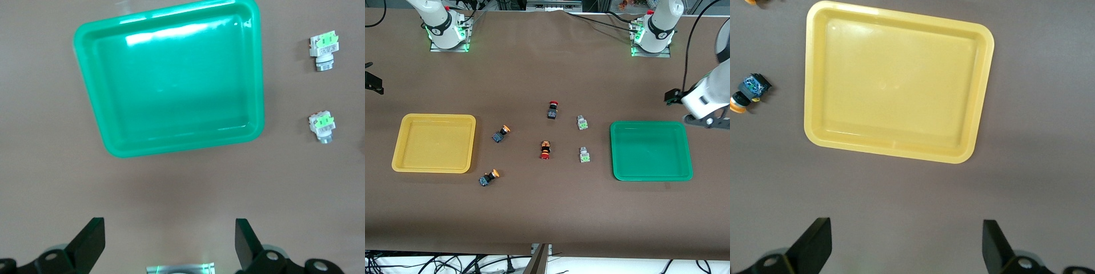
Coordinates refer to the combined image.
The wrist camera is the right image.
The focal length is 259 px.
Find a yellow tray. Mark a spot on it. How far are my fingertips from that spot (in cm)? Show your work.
Where the fingertips would meet: at (909, 225), depth ≈ 16.4 cm
Yellow tray: at (885, 150), depth ≈ 51.1 cm
Ahead = object depth - fingertip depth = 51.1 - 16.4 = 34.7 cm
Right of the fingertips ≈ -7.1 cm
Down from the fingertips ≈ -2.2 cm
Total distance = √(ahead² + right² + down²) = √(34.7² + (-7.1)² + (-2.2)²) = 35.5 cm
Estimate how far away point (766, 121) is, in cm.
52.1
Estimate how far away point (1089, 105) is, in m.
0.518
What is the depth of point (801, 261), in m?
0.114
